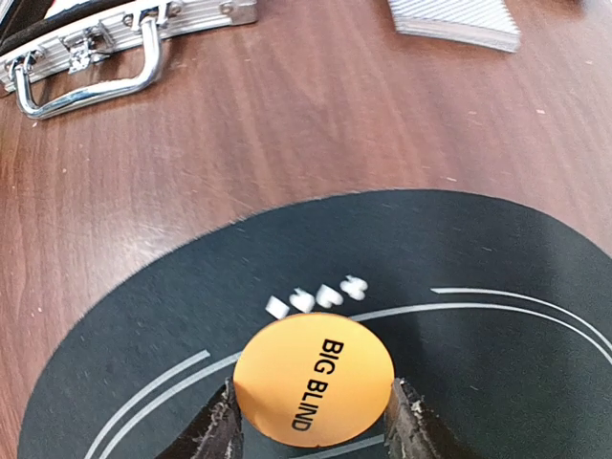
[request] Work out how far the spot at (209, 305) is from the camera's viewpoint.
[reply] 0.127 metres
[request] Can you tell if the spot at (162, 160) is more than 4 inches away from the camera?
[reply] Yes
